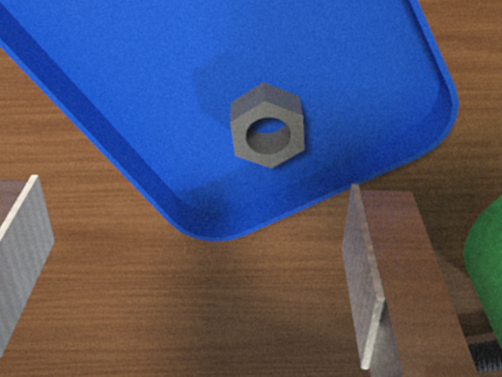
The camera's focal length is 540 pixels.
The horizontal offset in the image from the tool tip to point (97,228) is 2.4 inches to the left.
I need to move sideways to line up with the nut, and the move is 0.6 inches to the right.
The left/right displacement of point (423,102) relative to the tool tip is 2.8 inches to the right.
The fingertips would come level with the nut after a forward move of 3.9 inches.
